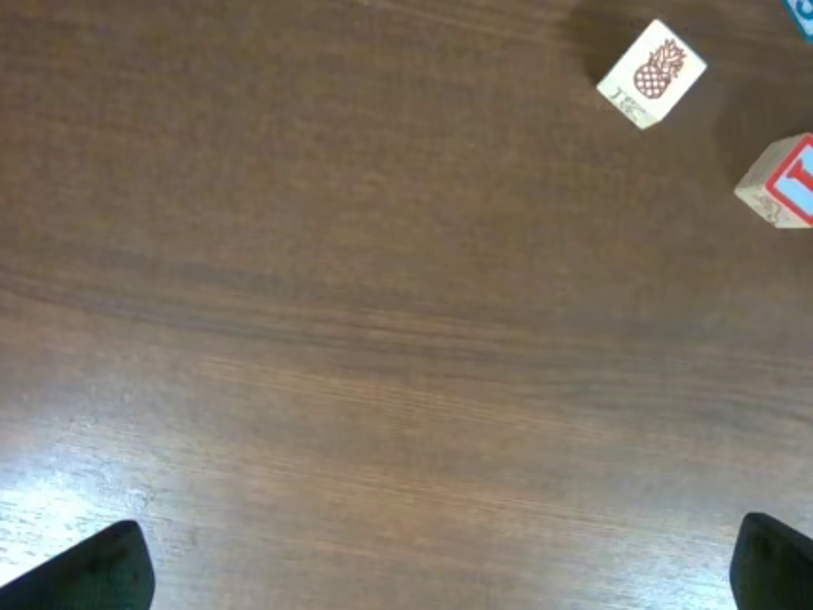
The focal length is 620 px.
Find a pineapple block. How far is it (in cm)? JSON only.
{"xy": [658, 69], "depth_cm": 26.1}
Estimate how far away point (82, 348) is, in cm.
31.7
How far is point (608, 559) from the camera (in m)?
0.331
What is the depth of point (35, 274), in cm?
31.1
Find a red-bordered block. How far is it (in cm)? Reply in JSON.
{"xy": [810, 181], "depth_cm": 26.6}
